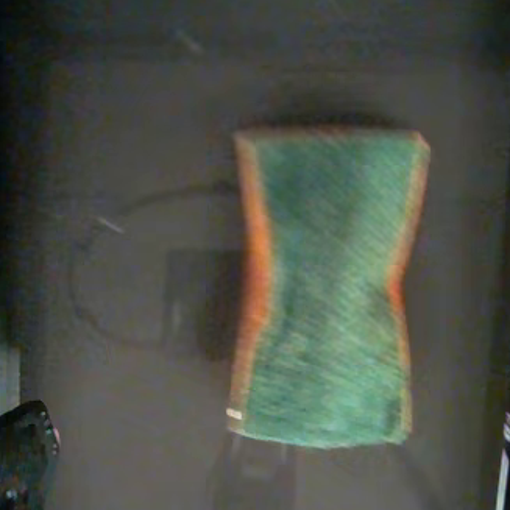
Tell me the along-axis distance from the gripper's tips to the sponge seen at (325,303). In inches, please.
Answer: 2.3 inches
